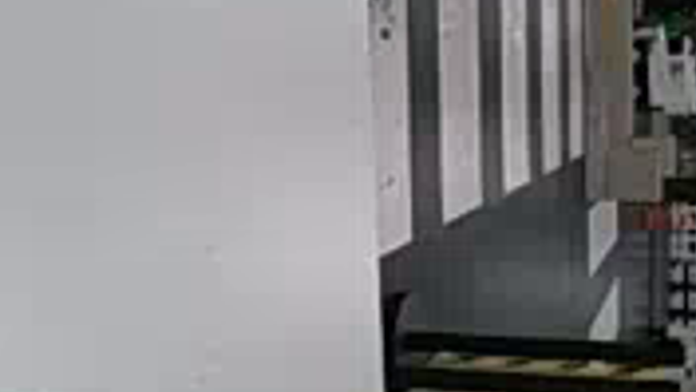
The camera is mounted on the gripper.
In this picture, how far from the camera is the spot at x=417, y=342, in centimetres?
275.9
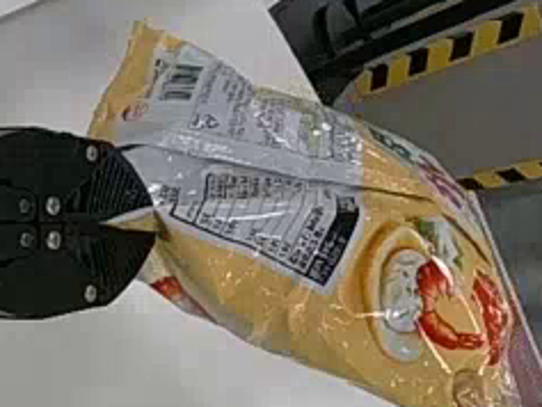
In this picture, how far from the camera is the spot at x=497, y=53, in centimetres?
193.6
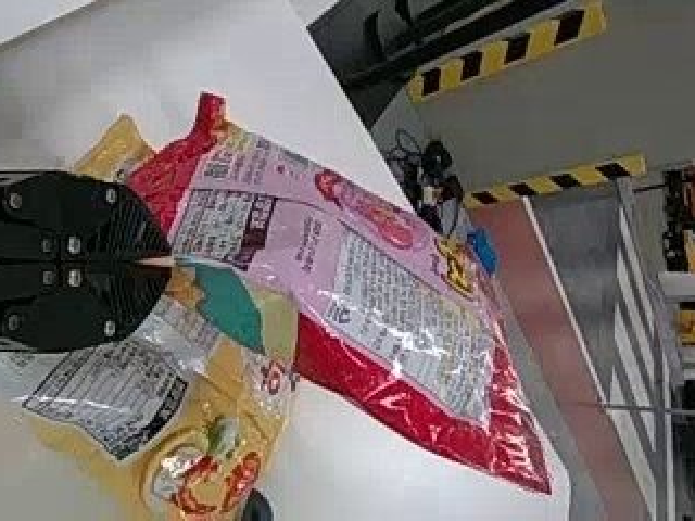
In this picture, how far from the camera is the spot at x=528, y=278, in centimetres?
320.0
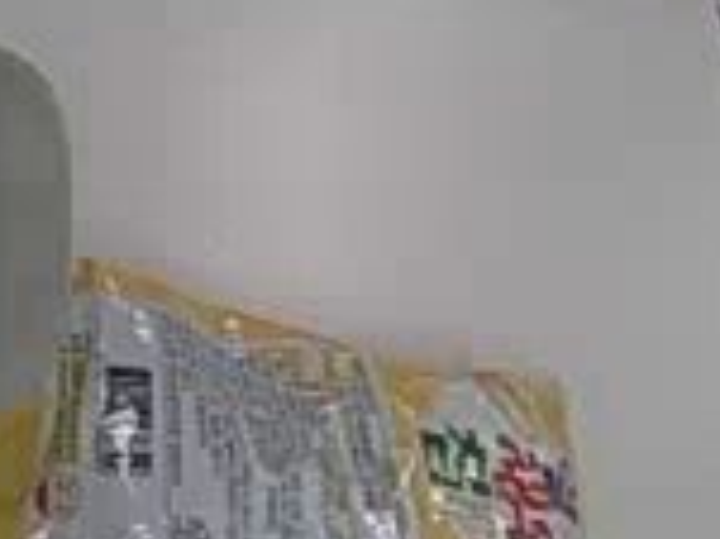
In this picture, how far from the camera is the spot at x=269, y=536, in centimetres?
28.1
